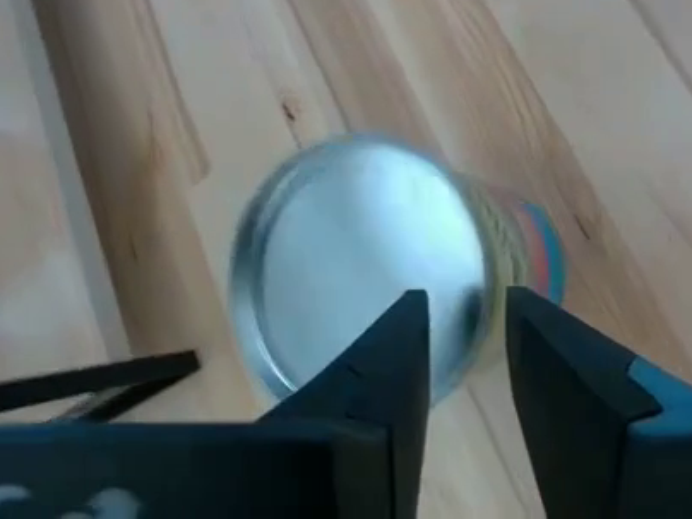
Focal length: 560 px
How far to the side of the end effector does the can at (x=367, y=225) lie?
A: right by 2 cm
B: left by 2 cm
B: left by 2 cm

Say the depth of the can at (x=367, y=225).
A: 13 cm
B: 28 cm
C: 42 cm
D: 19 cm
A: 13 cm

